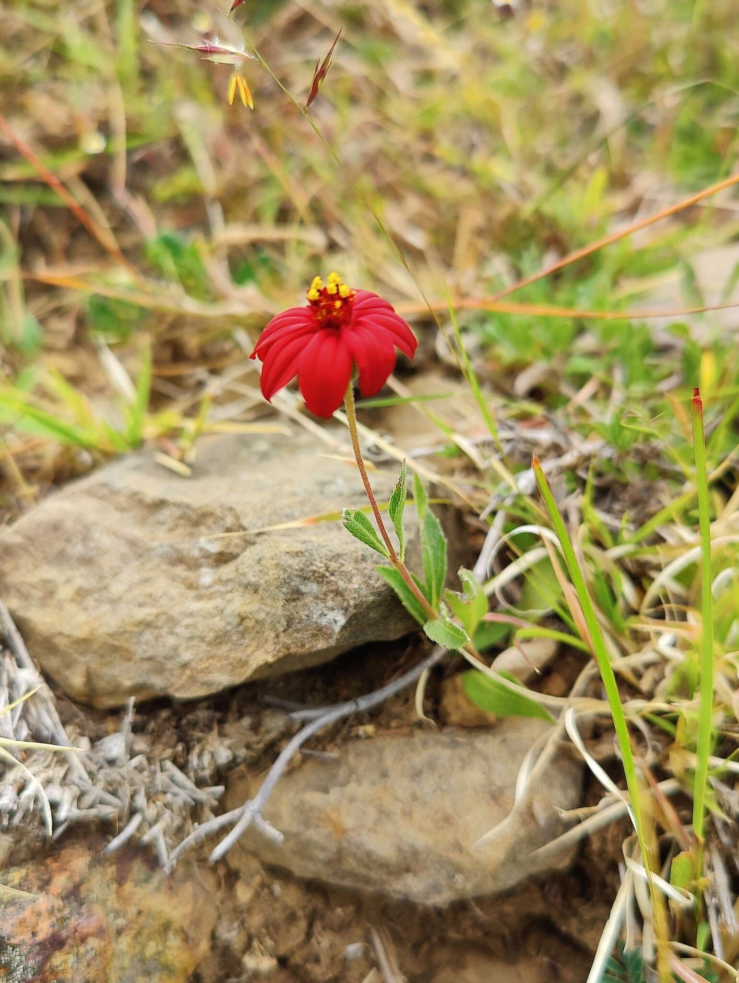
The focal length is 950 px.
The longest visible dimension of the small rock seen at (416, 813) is 0.065 m.
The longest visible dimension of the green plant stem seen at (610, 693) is 0.091 m.
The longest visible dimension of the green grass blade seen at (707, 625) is 0.078 m.
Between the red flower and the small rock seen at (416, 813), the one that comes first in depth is the red flower.
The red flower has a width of 0.026 m.
